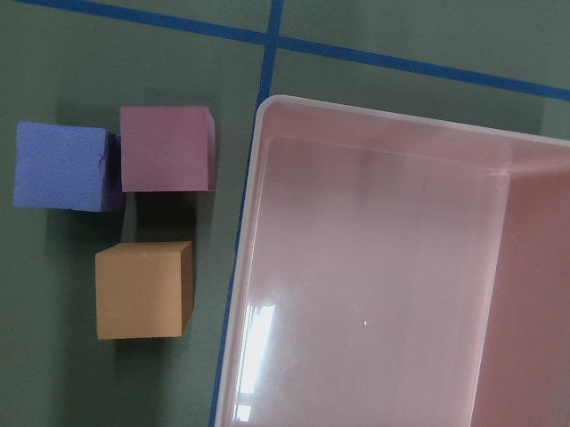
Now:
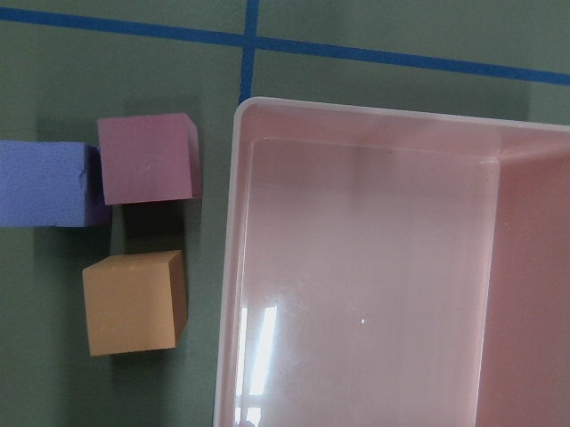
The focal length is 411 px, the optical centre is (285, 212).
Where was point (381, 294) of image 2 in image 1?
[385, 297]
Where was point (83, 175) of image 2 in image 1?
[102, 161]
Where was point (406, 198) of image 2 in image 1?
[416, 205]
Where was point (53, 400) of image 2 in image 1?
[56, 381]
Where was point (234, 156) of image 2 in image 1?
[254, 151]
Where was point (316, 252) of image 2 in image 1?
[324, 251]
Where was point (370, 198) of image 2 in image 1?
[380, 202]
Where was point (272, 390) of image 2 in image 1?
[272, 386]
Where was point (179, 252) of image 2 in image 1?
[190, 243]
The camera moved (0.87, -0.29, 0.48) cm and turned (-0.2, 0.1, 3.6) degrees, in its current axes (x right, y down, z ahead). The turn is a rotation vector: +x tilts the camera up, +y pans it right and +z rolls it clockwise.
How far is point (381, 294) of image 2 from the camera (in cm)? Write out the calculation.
Match in image 1: (385, 297)
Lens distortion: small
Without the rotation = (385, 297) rotated by (0.2, -0.1, -3.6) degrees = (389, 289)
Shift in x = 389 - 381 = 8 px, too small to triangulate
Depth ≈ 36.2 cm
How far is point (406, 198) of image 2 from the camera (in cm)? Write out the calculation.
Match in image 1: (416, 205)
Lens distortion: small
Without the rotation = (416, 205) rotated by (0.2, -0.1, -3.6) degrees = (414, 195)
Shift in x = 414 - 406 = 8 px, too small to triangulate
Depth ≈ 36.0 cm
